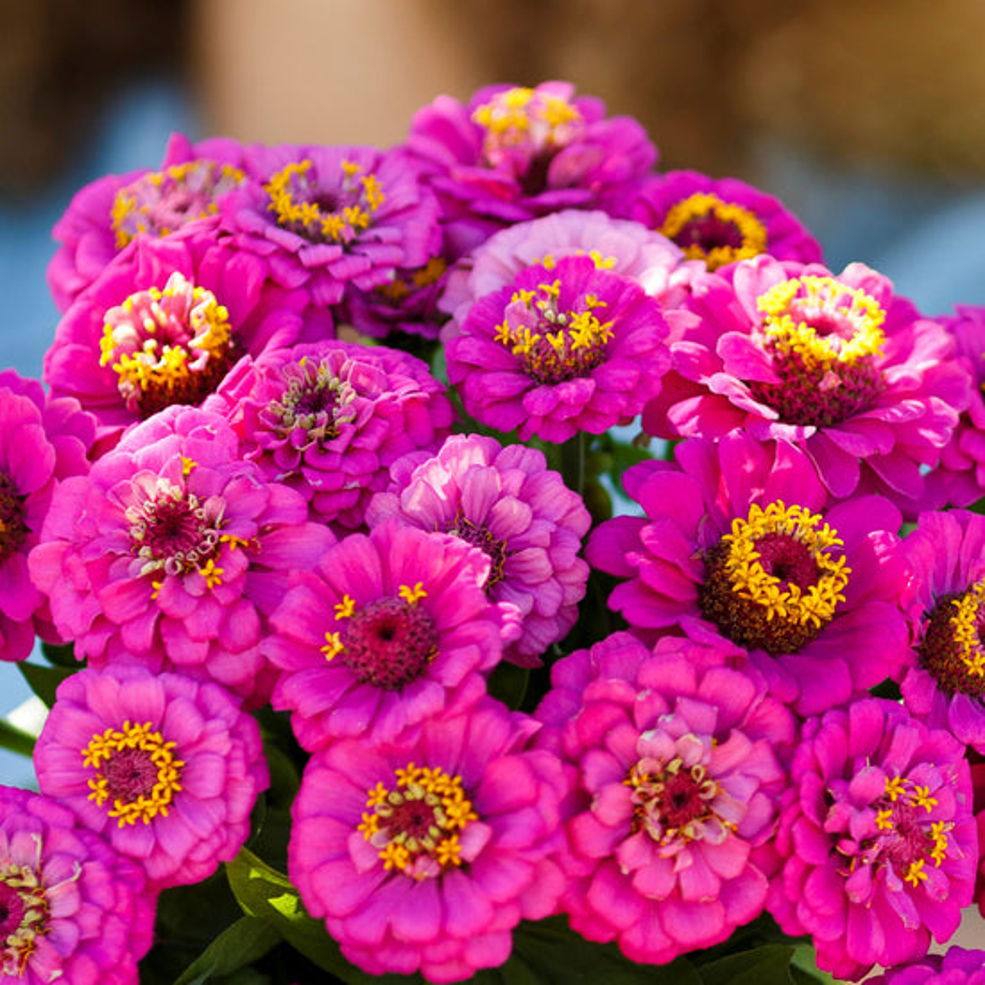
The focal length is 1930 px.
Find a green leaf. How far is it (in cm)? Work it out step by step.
Pixel: (45, 679)
Edge pixels: (22, 676), (77, 670)
Apparent size = sqrt((77 - 22)**2 + (676 - 670)**2) = 55 px
Physical size ~ 1.1 cm
Depth = focal length * physical size / apparent size = 1930 * 1.1 / 55 = 38.6 cm
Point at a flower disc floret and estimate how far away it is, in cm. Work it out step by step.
Pixel: (774, 579)
Edge pixels: (729, 638), (821, 516)
Apparent size = sqrt((821 - 729)**2 + (638 - 516)**2) = 153 px
Physical size ~ 2.6 cm
Depth = focal length * physical size / apparent size = 1930 * 2.6 / 153 = 32.8 cm
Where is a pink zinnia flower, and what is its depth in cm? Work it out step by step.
Pixel: (667, 794)
Edge pixels: (663, 643), (674, 955)
Apparent size = sqrt((674 - 663)**2 + (955 - 643)**2) = 312 px
Physical size ~ 5.0 cm
Depth = focal length * physical size / apparent size = 1930 * 5.0 / 312 = 30.9 cm
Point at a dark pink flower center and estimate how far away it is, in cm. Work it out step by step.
Pixel: (389, 643)
Edge pixels: (342, 658), (436, 629)
Apparent size = sqrt((436 - 342)**2 + (658 - 629)**2) = 98 px
Physical size ~ 1.6 cm
Depth = focal length * physical size / apparent size = 1930 * 1.6 / 98 = 31.5 cm
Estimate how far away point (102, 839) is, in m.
0.316
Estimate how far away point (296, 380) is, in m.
0.349
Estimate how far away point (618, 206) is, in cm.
43.6
